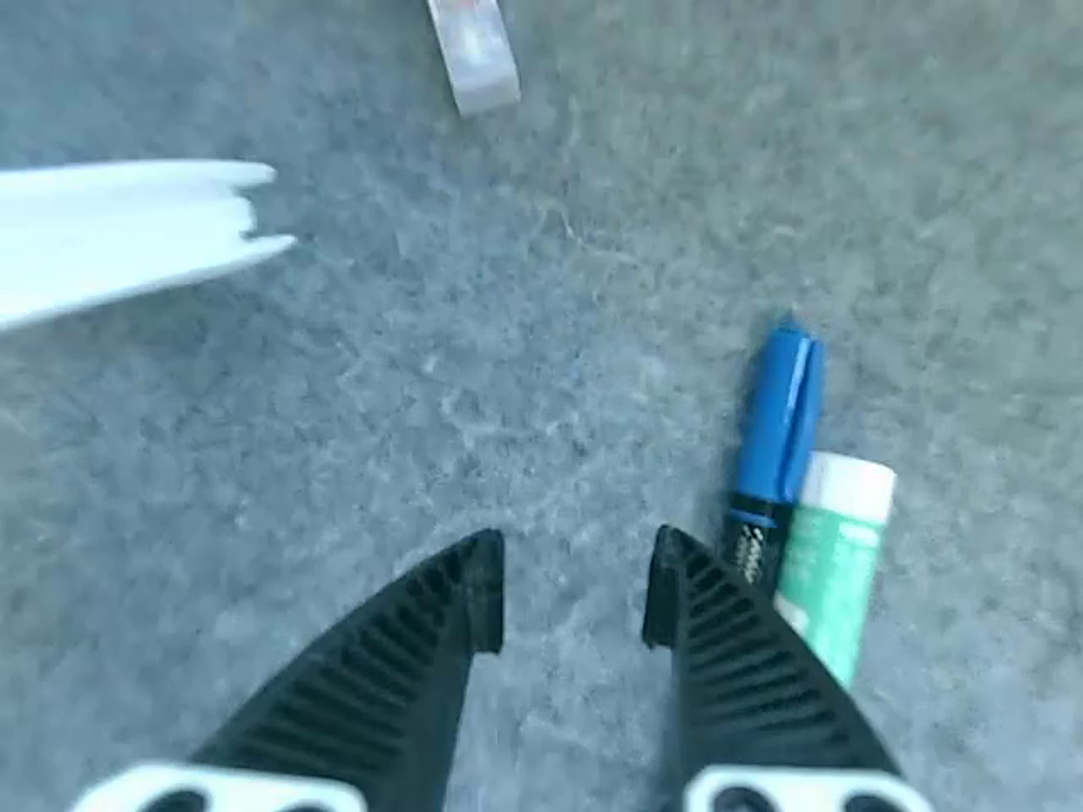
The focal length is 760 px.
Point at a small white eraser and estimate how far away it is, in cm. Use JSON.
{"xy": [476, 51], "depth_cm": 18.4}
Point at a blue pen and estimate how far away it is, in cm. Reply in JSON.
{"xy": [777, 432], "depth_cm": 17.3}
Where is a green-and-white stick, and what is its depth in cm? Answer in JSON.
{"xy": [838, 548], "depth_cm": 16.8}
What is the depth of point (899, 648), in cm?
17.8
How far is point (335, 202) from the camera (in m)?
0.192
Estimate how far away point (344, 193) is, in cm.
19.2
